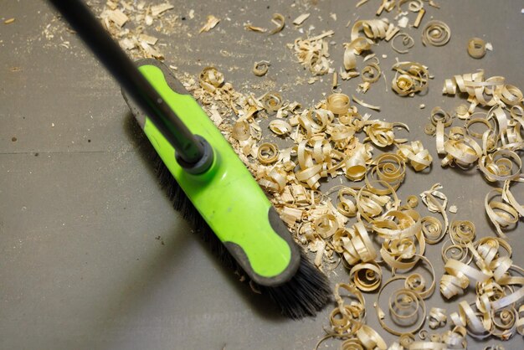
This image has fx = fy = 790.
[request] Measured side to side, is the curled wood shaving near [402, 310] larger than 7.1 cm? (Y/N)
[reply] N.
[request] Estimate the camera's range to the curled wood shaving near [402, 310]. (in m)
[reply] ~0.862 m.
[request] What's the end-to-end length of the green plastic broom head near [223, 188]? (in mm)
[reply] ~277 mm.
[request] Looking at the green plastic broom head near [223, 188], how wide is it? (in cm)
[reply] ~6.6 cm.
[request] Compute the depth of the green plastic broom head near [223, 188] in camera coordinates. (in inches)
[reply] ~32.6 in.
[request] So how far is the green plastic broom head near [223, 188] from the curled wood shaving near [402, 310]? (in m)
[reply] ~0.238 m.
